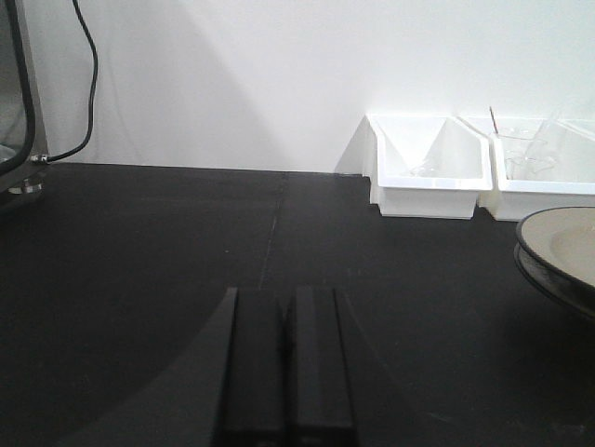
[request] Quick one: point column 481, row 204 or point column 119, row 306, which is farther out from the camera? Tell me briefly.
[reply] Point column 481, row 204, it's more distant.
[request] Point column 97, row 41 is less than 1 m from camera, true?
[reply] yes
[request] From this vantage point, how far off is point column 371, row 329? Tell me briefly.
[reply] 0.428 m or so.
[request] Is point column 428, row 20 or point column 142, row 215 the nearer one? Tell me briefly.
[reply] The closer one is point column 142, row 215.
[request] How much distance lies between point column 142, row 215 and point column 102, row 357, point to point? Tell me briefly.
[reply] Roughly 0.306 m in a straight line.
